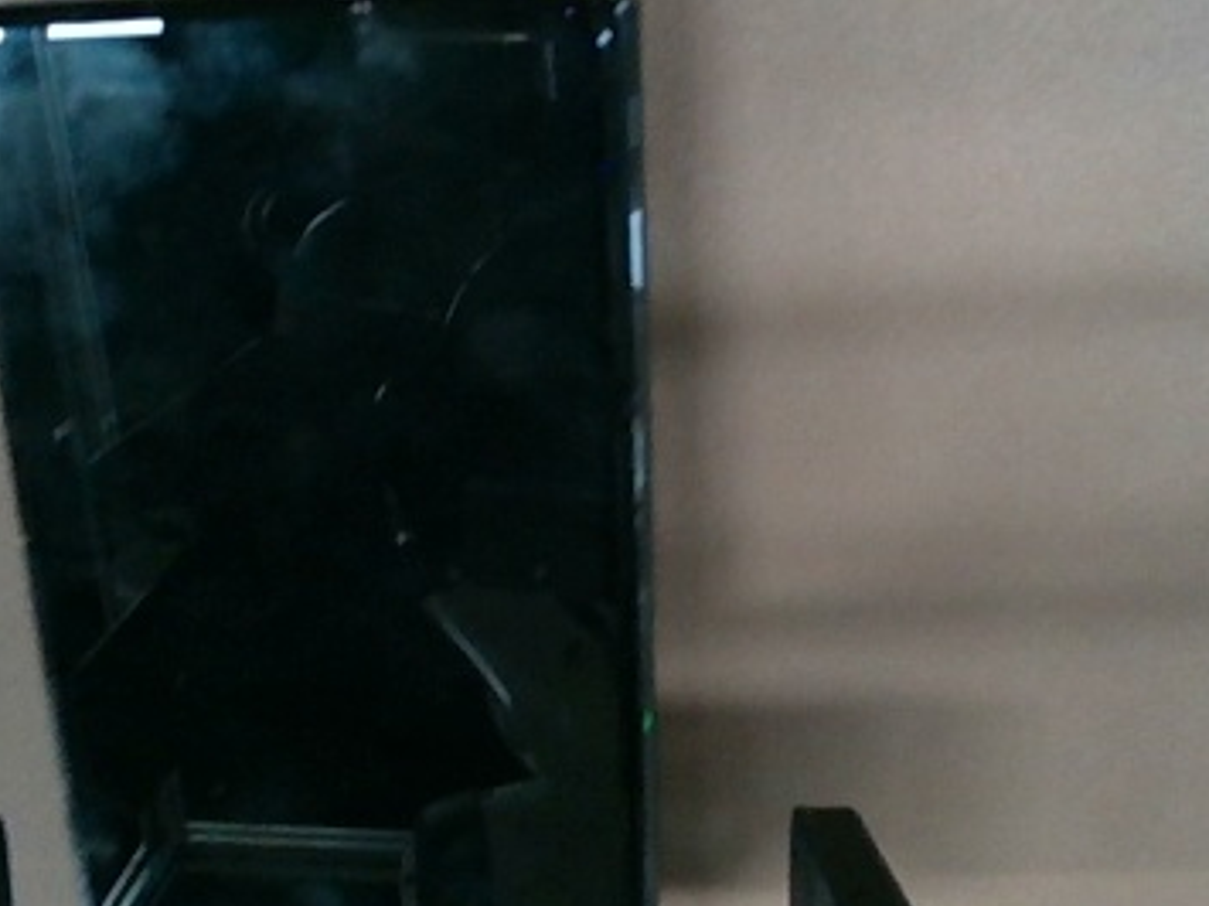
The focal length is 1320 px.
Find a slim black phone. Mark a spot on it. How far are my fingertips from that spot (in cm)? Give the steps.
Where the fingertips would meet: pixel (408, 837), depth ≈ 16.4 cm
Slim black phone: pixel (318, 240), depth ≈ 12.3 cm
Forward = object depth − fingertip depth = 12.3 − 16.4 = -4.1 cm
Right of the fingertips ≈ -0.6 cm
Down from the fingertips ≈ -7.1 cm
Distance = √(forward² + right² + down²) = √((-4.1)² + (-0.6)² + (-7.1)²) = 8.2 cm
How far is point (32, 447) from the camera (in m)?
0.134
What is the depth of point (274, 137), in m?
0.121
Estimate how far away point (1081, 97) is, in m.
0.130
